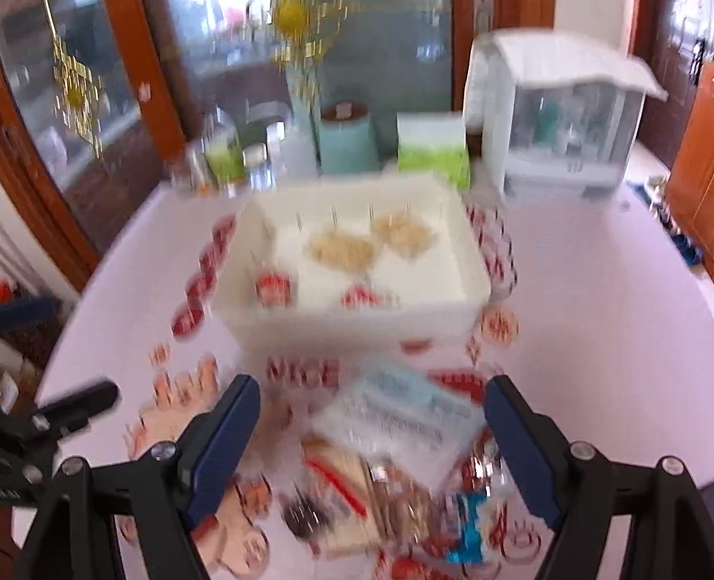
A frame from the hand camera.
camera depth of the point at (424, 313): 349 mm
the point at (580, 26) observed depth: 397 mm
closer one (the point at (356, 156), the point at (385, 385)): the point at (385, 385)
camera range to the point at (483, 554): 226 mm
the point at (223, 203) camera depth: 652 mm
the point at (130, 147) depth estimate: 1404 mm
